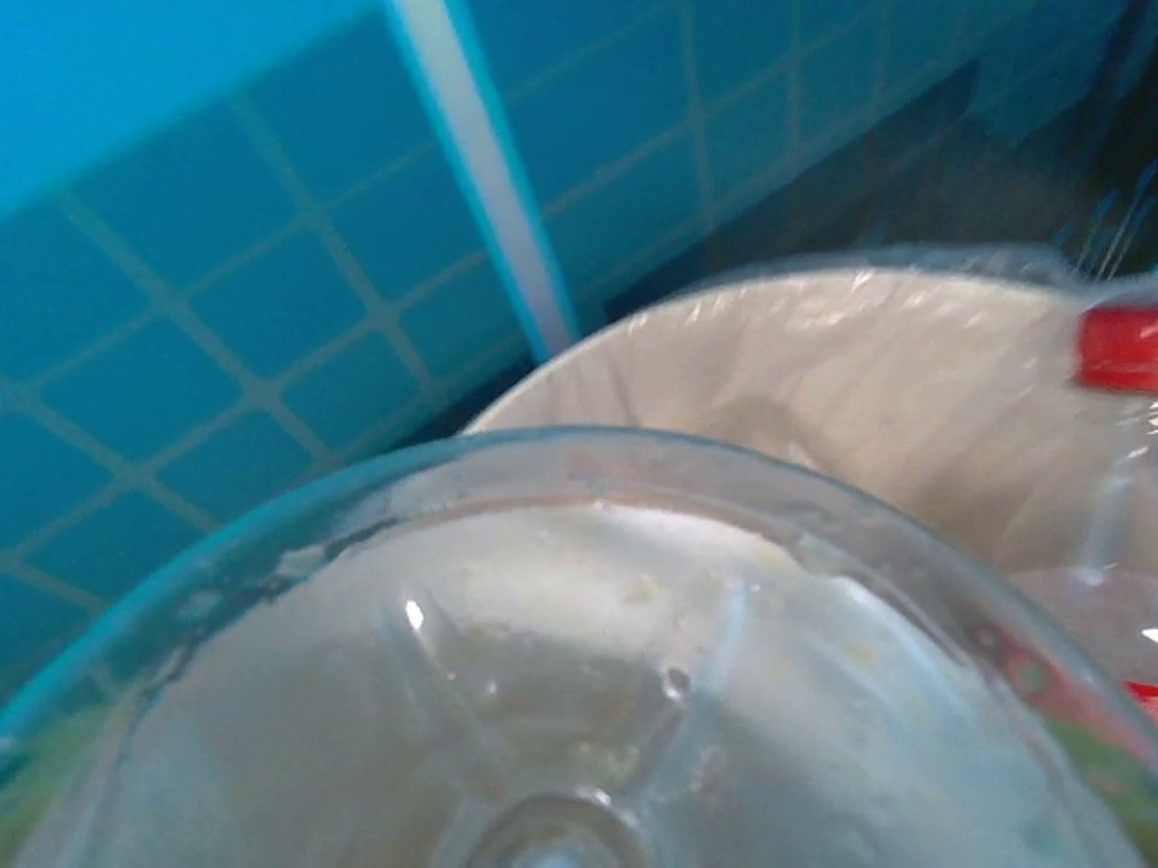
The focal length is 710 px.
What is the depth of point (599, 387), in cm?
23.0
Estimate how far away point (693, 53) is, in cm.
18.9
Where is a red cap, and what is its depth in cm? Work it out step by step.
Position in the image: (1119, 348)
Opposite edges: (1116, 392), (1119, 305)
Size in the image = √((1119 - 1116)² + (392 - 305)²) = 87 px
Physical size ≈ 2.0 cm
Depth = focal length × physical size / size in the image = 710 × 2.0 / 87 = 16.3 cm
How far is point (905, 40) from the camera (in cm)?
23.2
